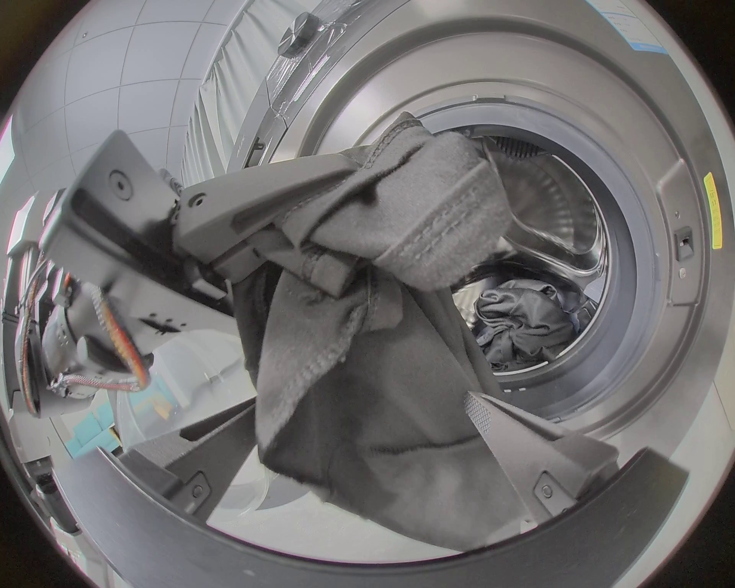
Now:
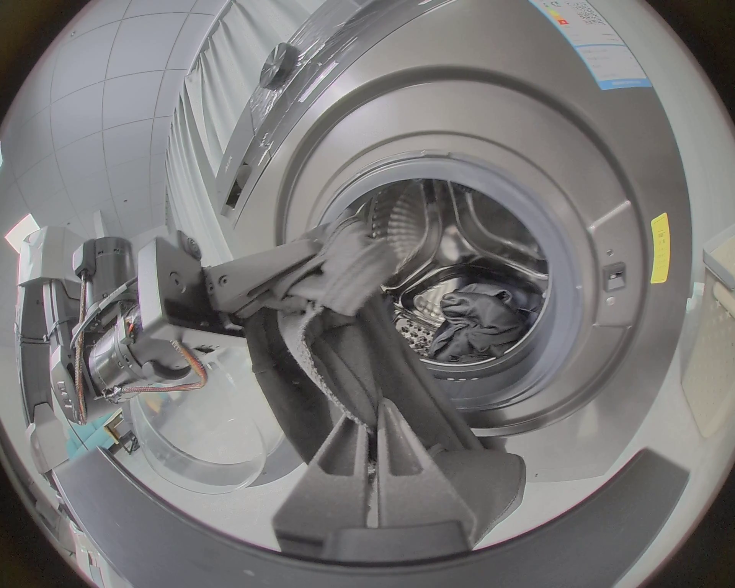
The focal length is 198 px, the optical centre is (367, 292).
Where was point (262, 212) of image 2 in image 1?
hidden
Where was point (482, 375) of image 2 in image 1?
[533, 384]
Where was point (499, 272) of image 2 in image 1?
[533, 268]
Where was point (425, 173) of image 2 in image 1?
[480, 120]
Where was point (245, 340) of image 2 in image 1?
[234, 322]
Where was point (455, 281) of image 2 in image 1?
[484, 283]
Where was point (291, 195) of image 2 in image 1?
hidden
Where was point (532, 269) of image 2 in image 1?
[569, 264]
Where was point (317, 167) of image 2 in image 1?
[341, 132]
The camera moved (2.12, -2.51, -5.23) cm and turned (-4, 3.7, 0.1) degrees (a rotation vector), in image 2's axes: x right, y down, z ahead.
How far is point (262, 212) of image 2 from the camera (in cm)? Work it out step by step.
Same point in image 1: hidden, so can't triangulate
Estimated depth ~ 27.0 cm
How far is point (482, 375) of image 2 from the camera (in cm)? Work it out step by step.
Same point in image 1: (533, 384)
Lens distortion: too large to triangulate
Estimated depth ~ 25.6 cm
